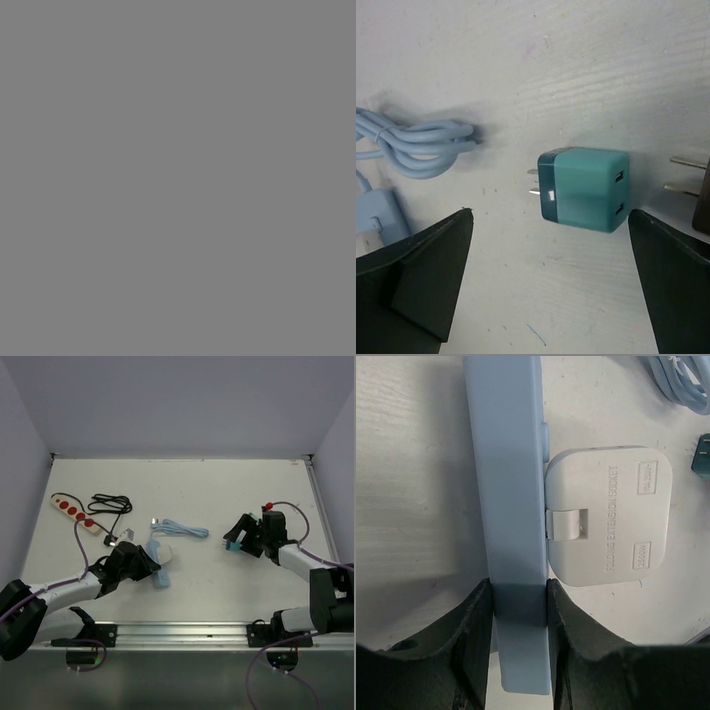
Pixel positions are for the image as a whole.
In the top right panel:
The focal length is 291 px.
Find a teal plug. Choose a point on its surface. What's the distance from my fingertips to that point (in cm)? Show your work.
Where the fingertips would meet: at (549, 216), depth ≈ 14.9 cm
Teal plug: at (583, 189), depth ≈ 15.0 cm
Ahead = object depth − fingertip depth = 15.0 − 14.9 = 0.1 cm
Right of the fingertips ≈ 1.8 cm
Down from the fingertips ≈ -1.4 cm
Total distance = √(ahead² + right² + down²) = √(0.1² + 1.8² + (-1.4)²) = 2.3 cm
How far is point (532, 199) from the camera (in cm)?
21.9
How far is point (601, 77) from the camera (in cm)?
16.0
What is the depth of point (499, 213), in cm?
24.6
